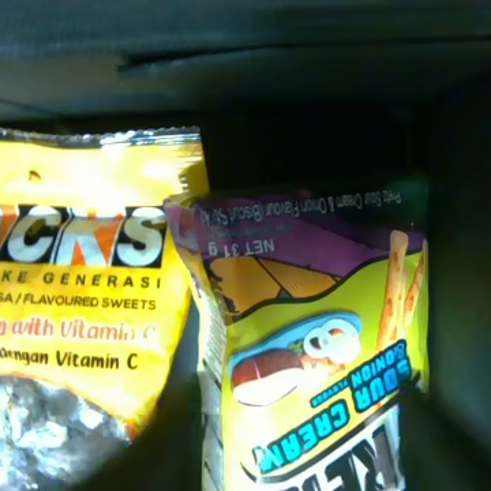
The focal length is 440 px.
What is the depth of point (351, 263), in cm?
12.8
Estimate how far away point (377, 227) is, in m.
0.130
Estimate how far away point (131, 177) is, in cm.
14.0
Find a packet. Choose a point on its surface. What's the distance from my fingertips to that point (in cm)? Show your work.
Where the fingertips would meet: pixel (293, 406), depth ≈ 9.5 cm
Packet: pixel (306, 258), depth ≈ 12.6 cm
Ahead = object depth - fingertip depth = 12.6 - 9.5 = 3.1 cm
Right of the fingertips ≈ 0.3 cm
Down from the fingertips ≈ -3.1 cm
Total distance = sqrt(ahead^2 + right^2 + down^2) = sqrt(3.1^2 + 0.3^2 + (-3.1)^2) = 4.4 cm
